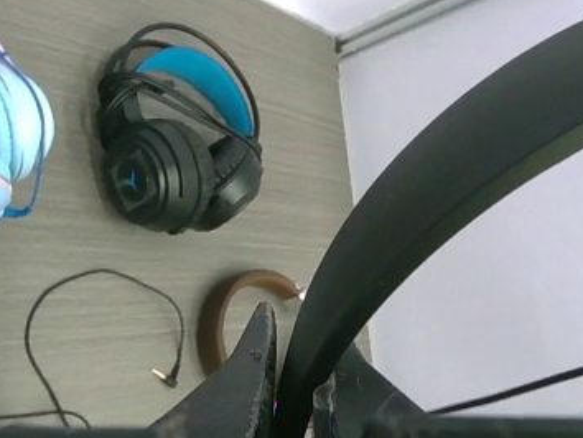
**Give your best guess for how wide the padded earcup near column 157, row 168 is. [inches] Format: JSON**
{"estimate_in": 3.7}

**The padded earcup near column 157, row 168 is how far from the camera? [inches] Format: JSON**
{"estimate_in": 21.1}

